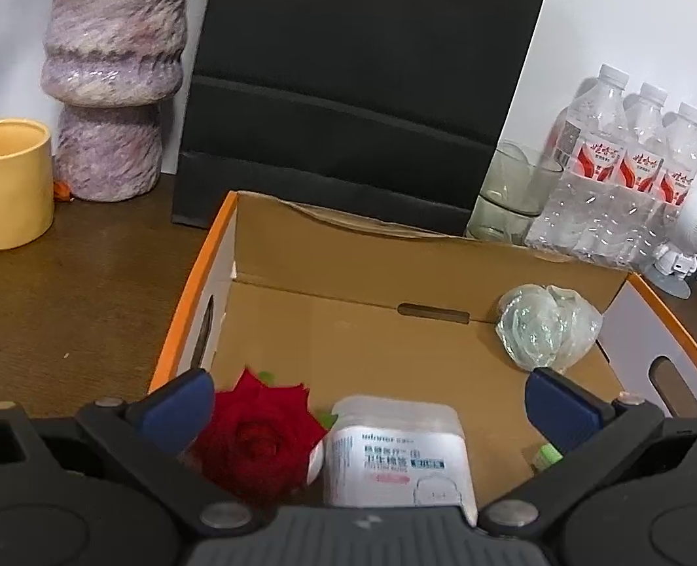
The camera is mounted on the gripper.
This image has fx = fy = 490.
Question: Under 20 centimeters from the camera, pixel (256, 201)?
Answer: no

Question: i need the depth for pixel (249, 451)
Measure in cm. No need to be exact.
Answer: 19 centimeters

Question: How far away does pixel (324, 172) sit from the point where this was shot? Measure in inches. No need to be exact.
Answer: 16 inches

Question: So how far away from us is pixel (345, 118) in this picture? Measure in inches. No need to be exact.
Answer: 15 inches

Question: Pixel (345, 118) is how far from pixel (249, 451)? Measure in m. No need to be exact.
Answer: 0.27 meters

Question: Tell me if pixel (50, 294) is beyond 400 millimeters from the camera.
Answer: no

